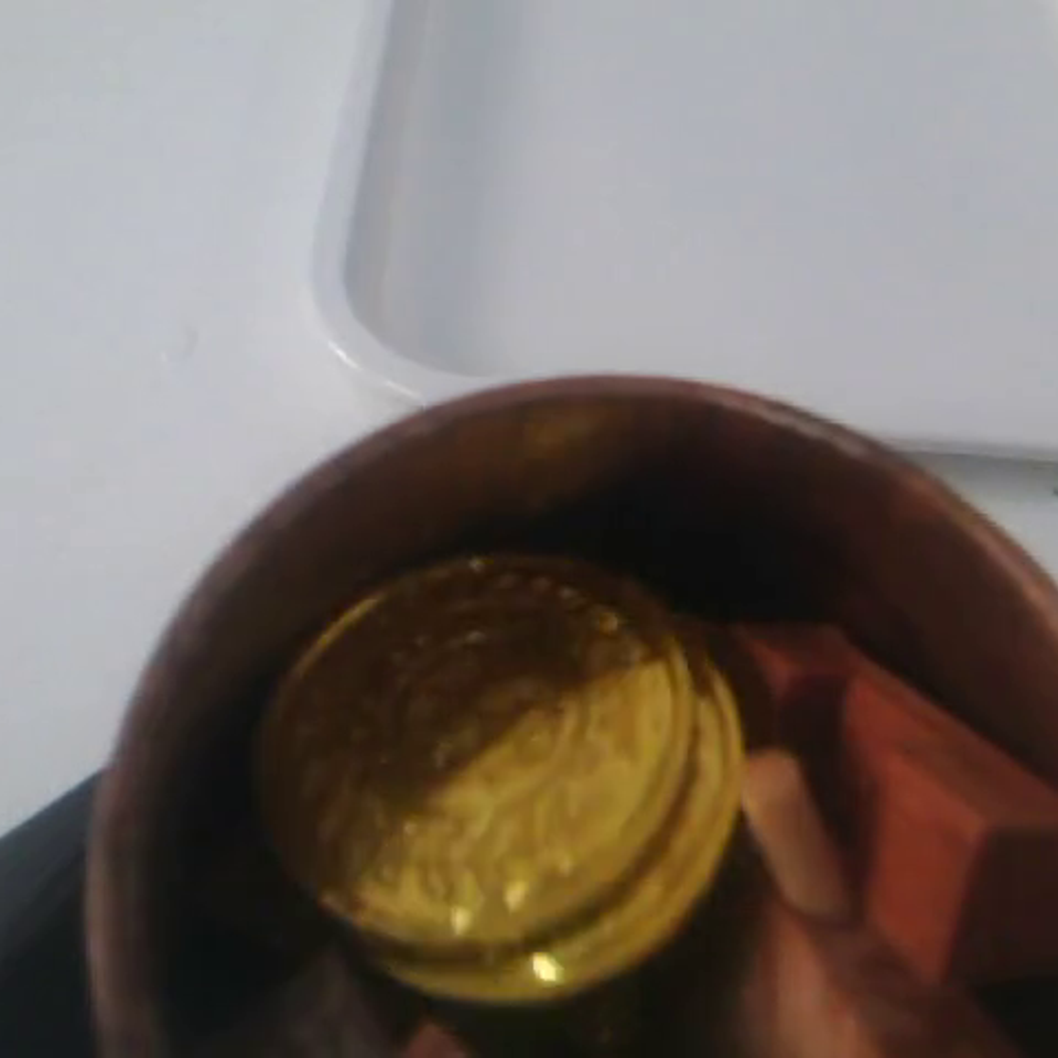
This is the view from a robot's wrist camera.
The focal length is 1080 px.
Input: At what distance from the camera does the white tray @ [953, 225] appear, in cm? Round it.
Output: Roughly 22cm.
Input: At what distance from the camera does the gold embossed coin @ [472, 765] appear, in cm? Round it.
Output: Roughly 8cm.
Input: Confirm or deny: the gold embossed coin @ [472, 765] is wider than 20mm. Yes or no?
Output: Yes.
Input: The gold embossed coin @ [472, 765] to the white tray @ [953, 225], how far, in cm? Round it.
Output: Approximately 18cm.
